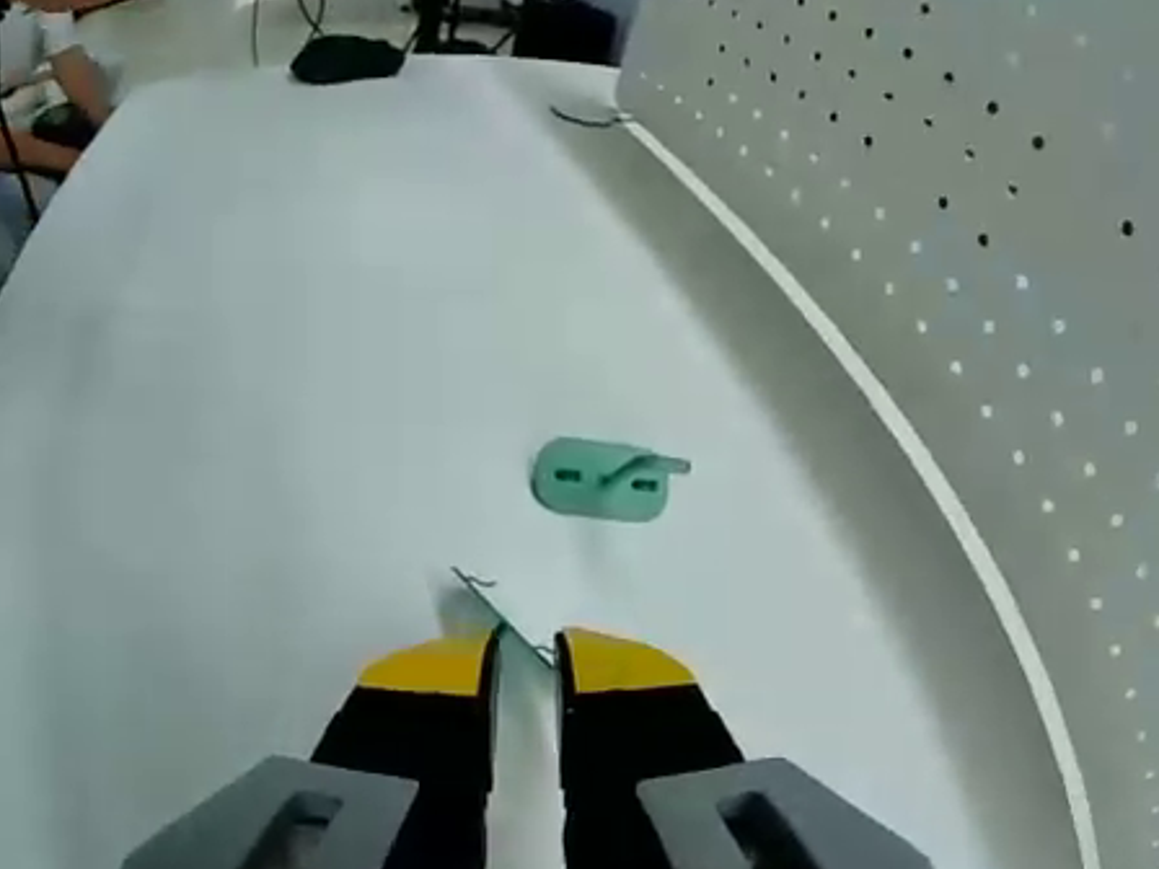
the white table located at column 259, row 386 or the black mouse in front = The white table.
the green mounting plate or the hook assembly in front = The hook assembly.
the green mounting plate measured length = 5 centimeters.
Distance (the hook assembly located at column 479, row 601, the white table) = 11 centimeters.
